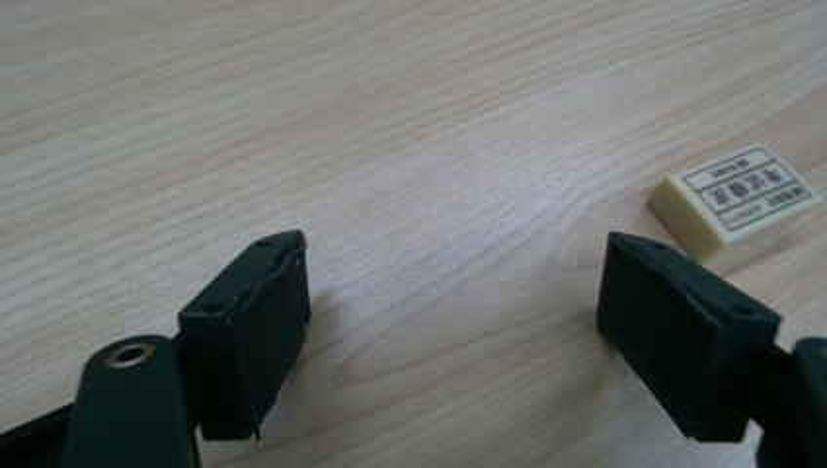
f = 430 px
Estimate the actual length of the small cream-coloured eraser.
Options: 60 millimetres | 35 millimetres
35 millimetres
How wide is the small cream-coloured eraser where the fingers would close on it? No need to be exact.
22 millimetres
